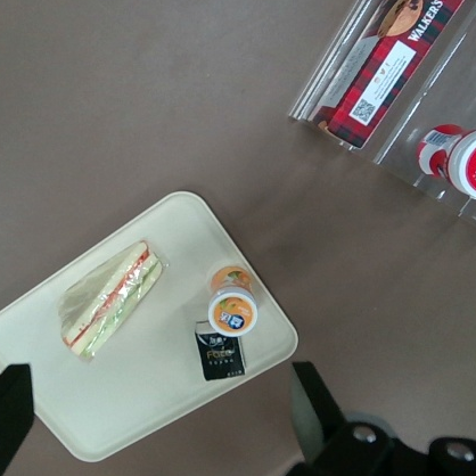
Distance from the fingertips to the sandwich: 41.5 centimetres.
